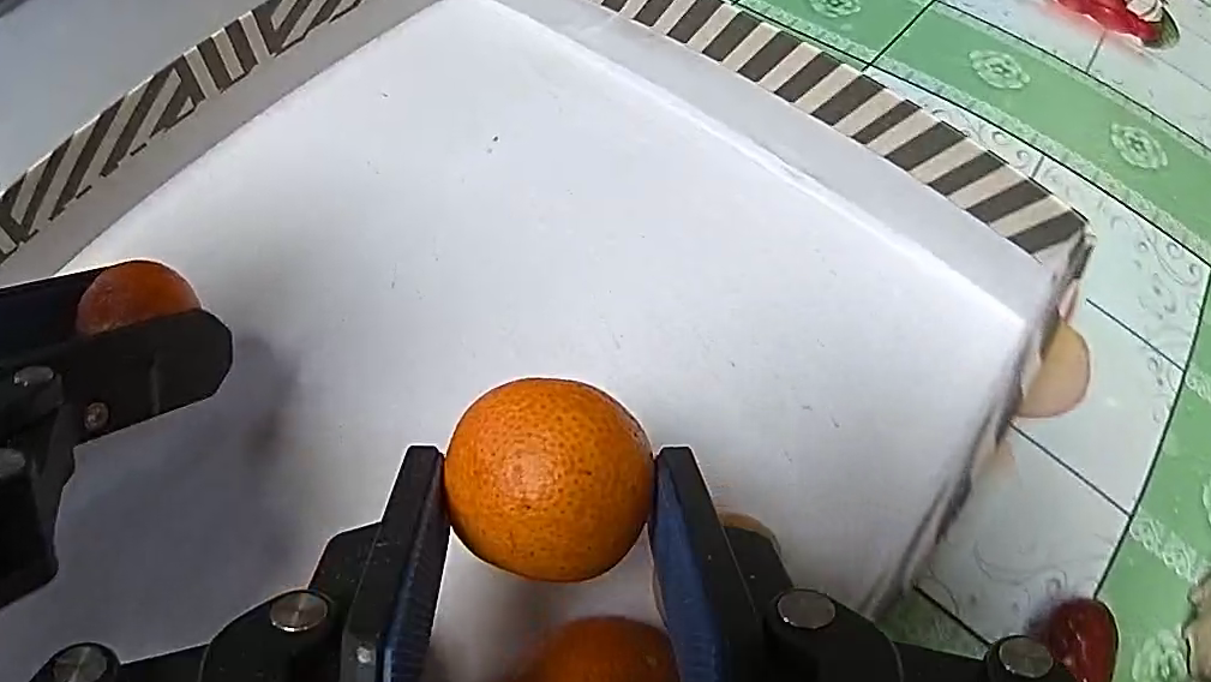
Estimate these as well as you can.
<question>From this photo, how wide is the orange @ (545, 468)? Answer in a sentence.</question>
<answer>The real width of the orange @ (545, 468) is roughly 1.3 inches.</answer>
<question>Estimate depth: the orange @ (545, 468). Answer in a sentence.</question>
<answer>The estimated depth of the orange @ (545, 468) from the camera is 4.1 inches.</answer>
